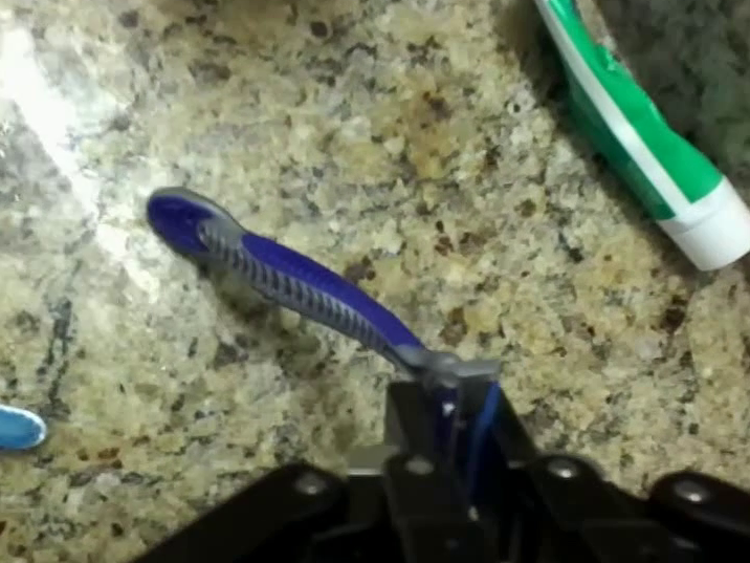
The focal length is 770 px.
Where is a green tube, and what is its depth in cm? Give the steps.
Position in the image: (636, 115)
Endpoints: (541, 18), (739, 259)
Span in pixels = √((739 − 541)² + (259 − 18)²) = 312 px
Actual span ≈ 11.0 cm
Distance from the camera = focal length × actual span ÷ span in pixels = 770 × 11.0 ÷ 312 = 27.1 cm
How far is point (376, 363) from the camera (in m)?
0.256
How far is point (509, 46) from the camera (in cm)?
27.6
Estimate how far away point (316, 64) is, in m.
0.254
